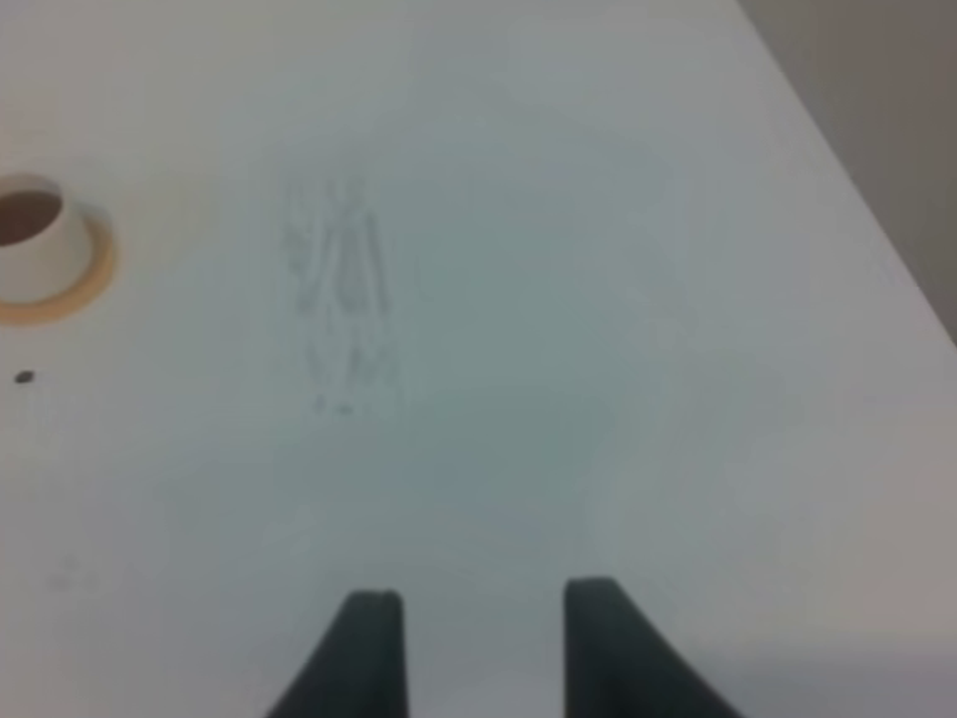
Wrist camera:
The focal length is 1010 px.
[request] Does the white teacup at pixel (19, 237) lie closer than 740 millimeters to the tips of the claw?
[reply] yes
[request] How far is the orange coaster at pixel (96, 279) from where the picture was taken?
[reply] 481 millimeters
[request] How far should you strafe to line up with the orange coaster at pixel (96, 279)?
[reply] 162 millimeters left
